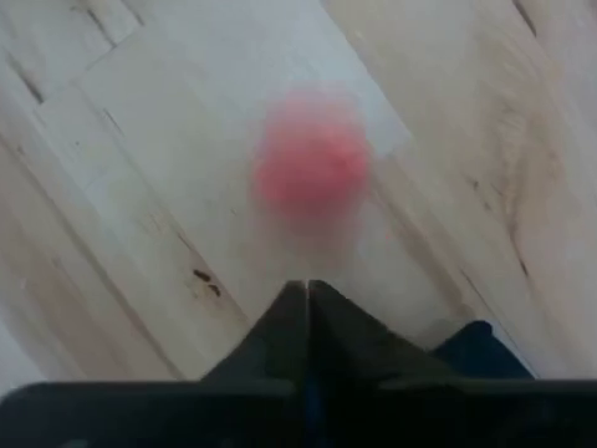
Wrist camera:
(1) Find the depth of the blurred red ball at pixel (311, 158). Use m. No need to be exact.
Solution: Looks like 0.12 metres.
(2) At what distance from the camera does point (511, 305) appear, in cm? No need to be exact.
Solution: Roughly 13 centimetres from the viewpoint.
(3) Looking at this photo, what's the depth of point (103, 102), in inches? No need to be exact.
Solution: It's roughly 4 inches from the lens.
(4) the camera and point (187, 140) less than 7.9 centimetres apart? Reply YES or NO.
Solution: NO
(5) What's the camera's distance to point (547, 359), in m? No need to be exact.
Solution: Point (547, 359) sits about 0.13 metres away.
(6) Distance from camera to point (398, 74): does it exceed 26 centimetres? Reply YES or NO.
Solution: NO
